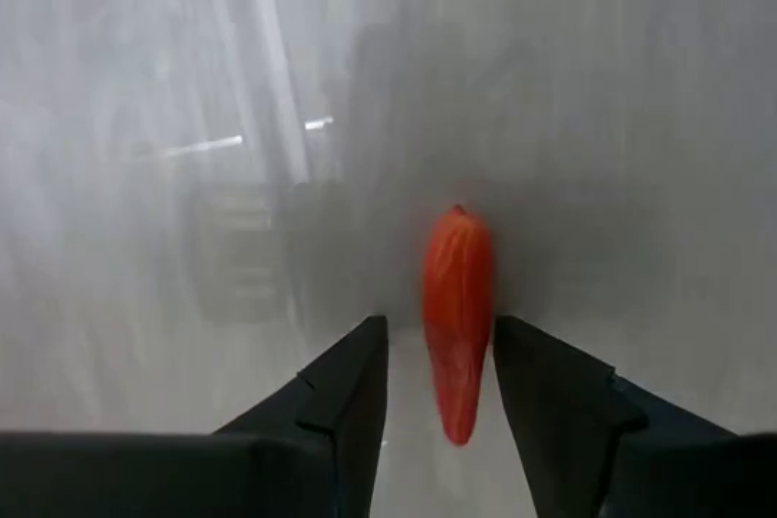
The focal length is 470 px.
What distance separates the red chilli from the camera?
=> Around 96mm
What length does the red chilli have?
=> Around 55mm
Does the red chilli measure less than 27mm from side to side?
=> Yes
